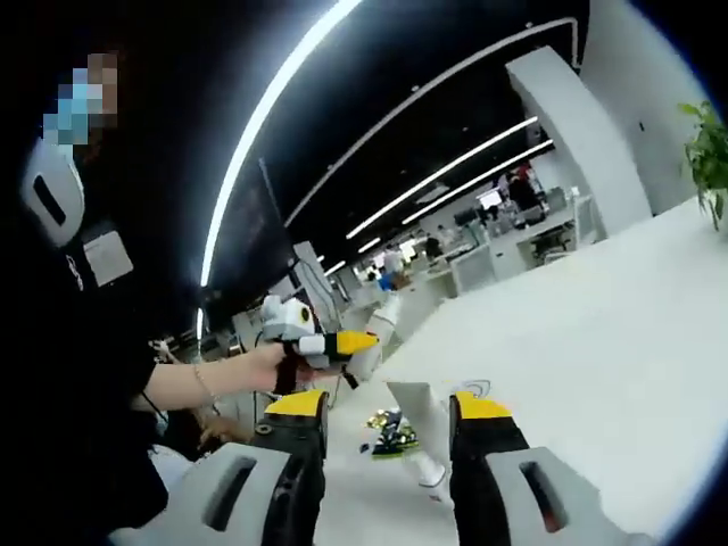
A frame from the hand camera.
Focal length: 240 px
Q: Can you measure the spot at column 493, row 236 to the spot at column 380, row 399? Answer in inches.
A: ~138.1 in
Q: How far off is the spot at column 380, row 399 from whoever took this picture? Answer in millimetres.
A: ~589 mm
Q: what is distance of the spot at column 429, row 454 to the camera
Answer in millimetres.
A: ~188 mm
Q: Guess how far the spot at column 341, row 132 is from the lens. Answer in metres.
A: ~2.507 m
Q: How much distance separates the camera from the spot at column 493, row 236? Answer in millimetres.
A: ~3410 mm
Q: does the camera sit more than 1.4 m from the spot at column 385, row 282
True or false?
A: True
